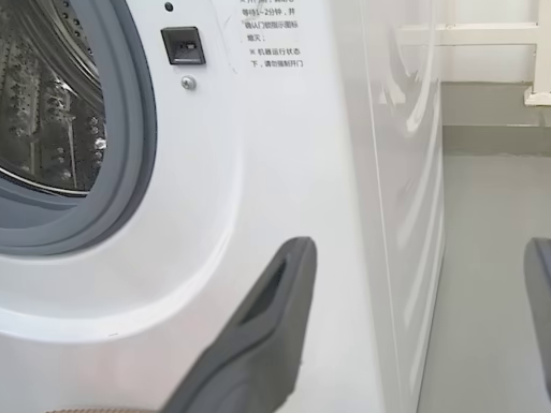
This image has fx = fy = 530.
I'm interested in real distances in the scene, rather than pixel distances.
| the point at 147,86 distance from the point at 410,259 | 295mm |
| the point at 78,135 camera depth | 791mm |
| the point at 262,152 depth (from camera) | 333mm |
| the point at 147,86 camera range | 364mm |
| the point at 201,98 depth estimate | 351mm |
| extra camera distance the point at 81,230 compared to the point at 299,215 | 110mm |
